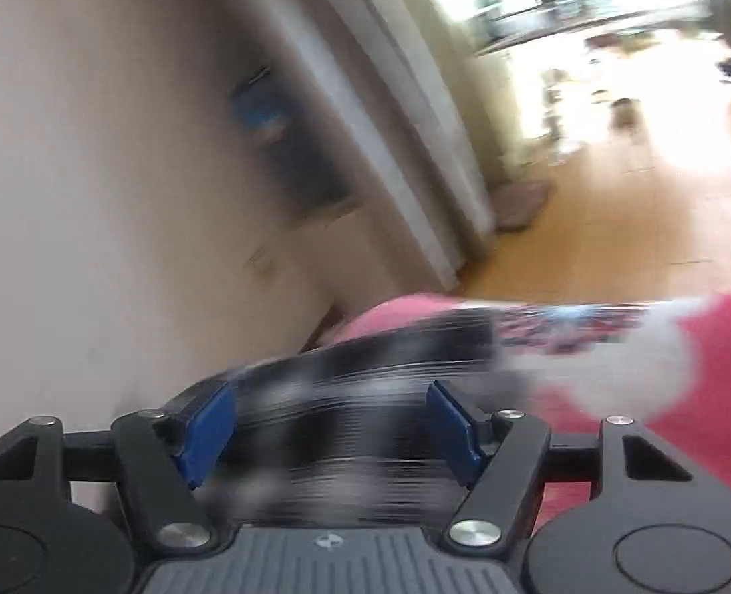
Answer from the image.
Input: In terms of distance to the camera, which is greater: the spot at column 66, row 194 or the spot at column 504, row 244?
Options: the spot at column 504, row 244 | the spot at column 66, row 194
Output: the spot at column 504, row 244
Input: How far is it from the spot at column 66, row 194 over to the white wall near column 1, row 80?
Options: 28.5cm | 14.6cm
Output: 28.5cm
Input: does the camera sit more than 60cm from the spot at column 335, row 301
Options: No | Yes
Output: Yes
